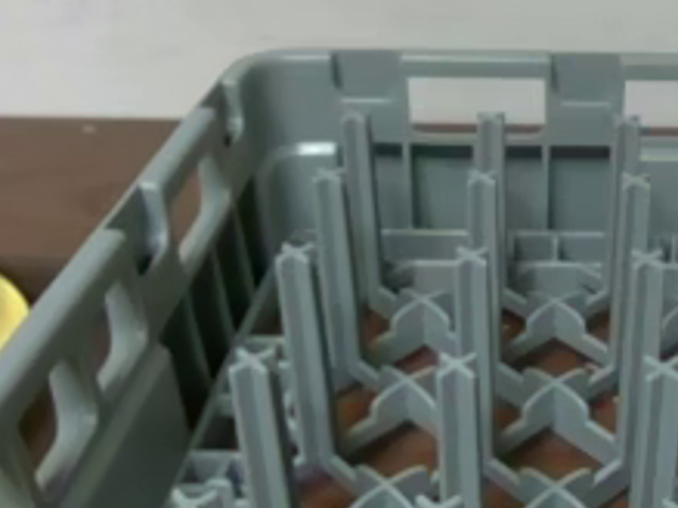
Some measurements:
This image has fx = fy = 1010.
> How far is the point at [75, 20] from me, looking through this camera?
A: 124.3 cm
B: 31.7 cm
C: 62.7 cm
C
> Measure how much further back the point at [521, 398] is relative to the point at [85, 277].
A: 3.2 cm
B: 6.4 cm
B
> depth of the point at [586, 450]
A: 15.4 cm
B: 50.3 cm
C: 33.9 cm
D: 22.9 cm
C
> Which one's nearer, the point at [38, 63] or the point at [171, 280]?
A: the point at [38, 63]
B: the point at [171, 280]
B
> How long would a straight line from the point at [521, 398] to the point at [38, 63] be?
A: 40.6 cm
B: 84.3 cm
A
